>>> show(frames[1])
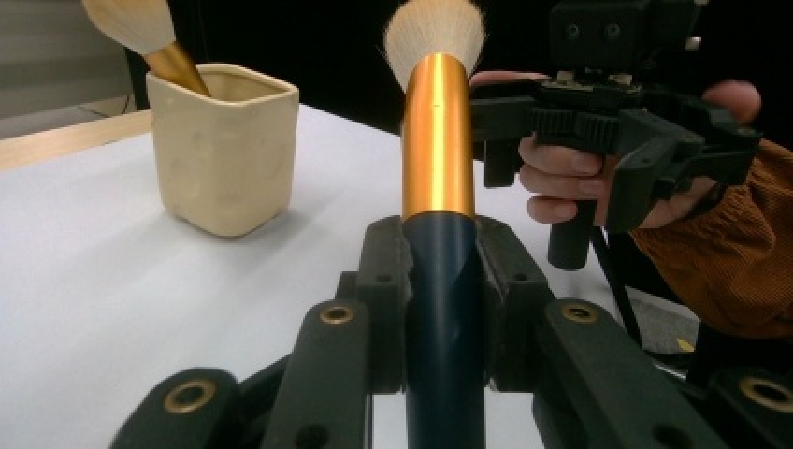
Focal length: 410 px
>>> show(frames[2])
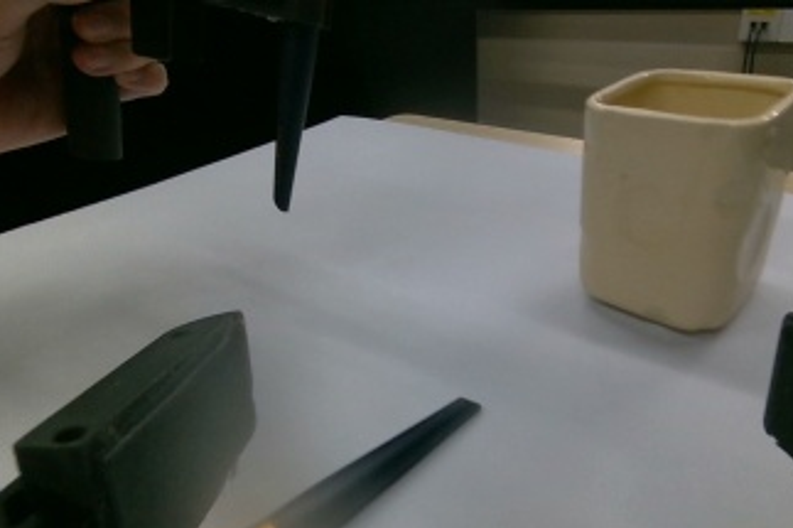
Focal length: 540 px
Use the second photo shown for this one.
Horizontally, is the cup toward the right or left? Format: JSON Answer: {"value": "right"}
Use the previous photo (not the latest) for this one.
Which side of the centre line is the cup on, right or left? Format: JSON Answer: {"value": "left"}
